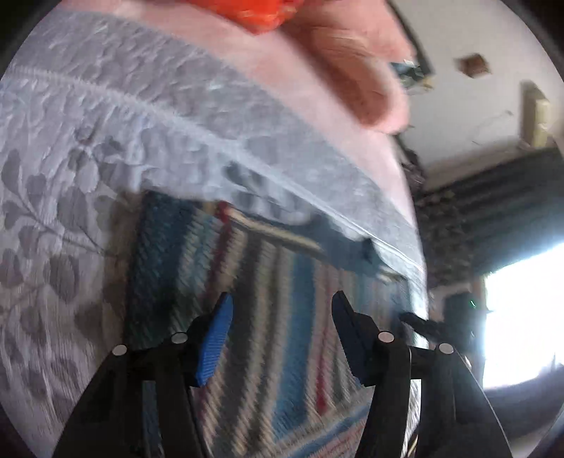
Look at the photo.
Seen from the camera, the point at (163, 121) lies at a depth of 15.1 centimeters.
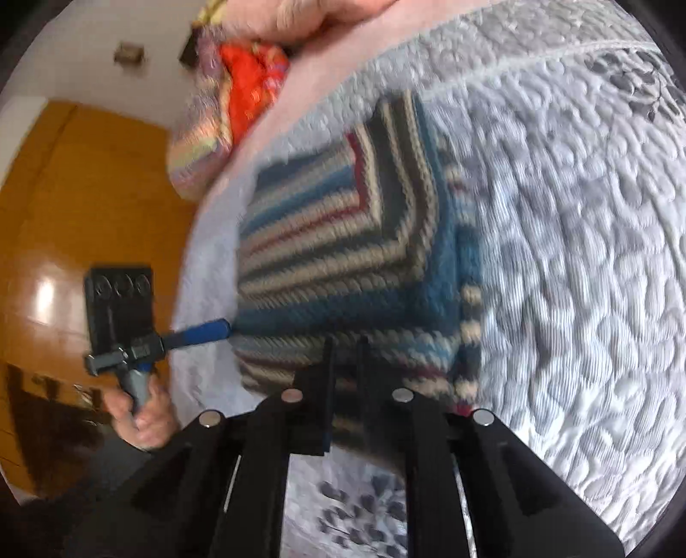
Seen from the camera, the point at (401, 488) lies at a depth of 15.4 centimeters.
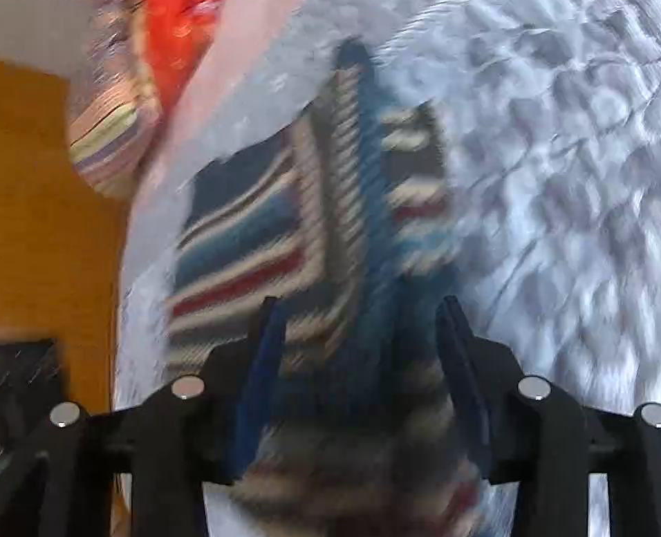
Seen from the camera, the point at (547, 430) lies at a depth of 6.5 centimeters.
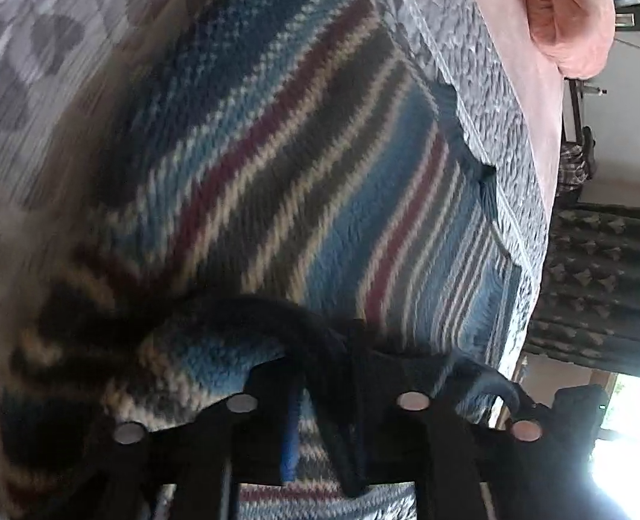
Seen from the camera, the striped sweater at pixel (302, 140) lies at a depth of 15.2 centimeters.
